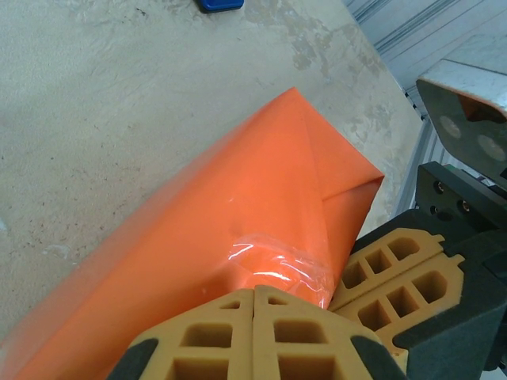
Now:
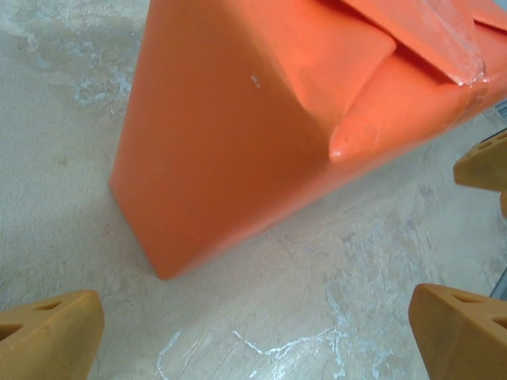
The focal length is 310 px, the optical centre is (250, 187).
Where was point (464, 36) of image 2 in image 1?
[311, 254]
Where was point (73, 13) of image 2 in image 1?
out of view
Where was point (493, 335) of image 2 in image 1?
on the gripper
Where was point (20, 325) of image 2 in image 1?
on the gripper
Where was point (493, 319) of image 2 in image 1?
on the gripper
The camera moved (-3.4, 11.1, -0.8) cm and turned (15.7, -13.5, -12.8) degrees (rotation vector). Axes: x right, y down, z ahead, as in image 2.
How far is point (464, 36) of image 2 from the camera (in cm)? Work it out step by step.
Same point in image 1: (311, 254)
Lens distortion: small
Corrected for the turn = (311, 254) rotated by (-15.7, 13.5, 12.8) degrees = (373, 385)
Disparity in y = 385 − 36 = 349 px
Pixels from centre = 385 − 187 = 198 px
Depth = (focal length × move down − pixels from centre × move ahead) / disparity = (310 × 11.1 − 198 × (-0.8)) / 349 = (3441 − (-158.4)) / 349 = 3599.4 / 349 = 10.3 cm
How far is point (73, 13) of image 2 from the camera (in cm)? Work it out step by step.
Same point in image 1: out of view, so can't triangulate
Estimated depth ≈ 21.8 cm
